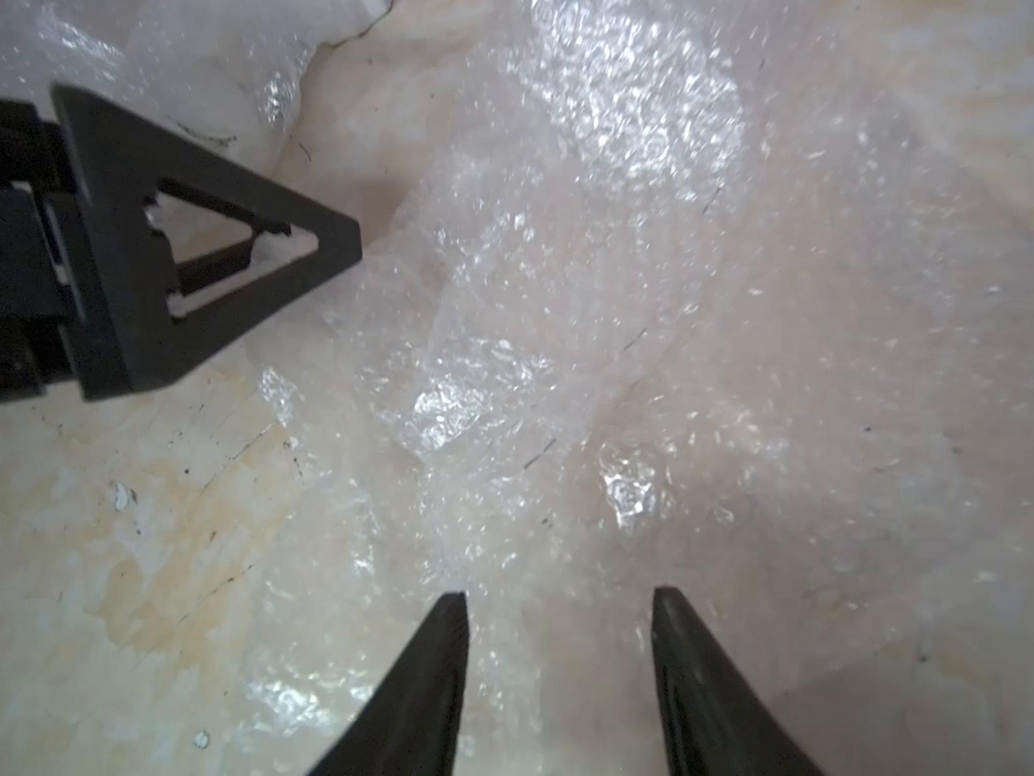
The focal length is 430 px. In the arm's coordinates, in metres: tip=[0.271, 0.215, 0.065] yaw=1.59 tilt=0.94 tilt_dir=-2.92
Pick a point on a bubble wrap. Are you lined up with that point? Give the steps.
Bubble wrap: at (702, 348)
Spot straight below the gripper: (602, 622)
Offset right in the picture ~ 0.044 m
Offset up in the picture ~ 0.087 m
Picture right, in the arm's axes = (cos(yaw), sin(yaw)) = (cos(1.59), sin(1.59)) = (-0.019, 1.000)
Picture up, in the arm's axes = (-sin(yaw), cos(yaw)) = (-1.000, -0.019)
Move = offset right * picture right + offset up * picture up = 0.044 * (-0.019, 1.000) + 0.087 * (-1.000, -0.019) = (-0.088, 0.042) m
Goal = tip + move = (0.271, 0.215) + (-0.088, 0.042) = (0.183, 0.257) m
Distance to move = sqrt((-0.088)**2 + 0.042**2) = 0.098 m
Lined up (within 0.02 m)? 0.098 >= 0.02, so no
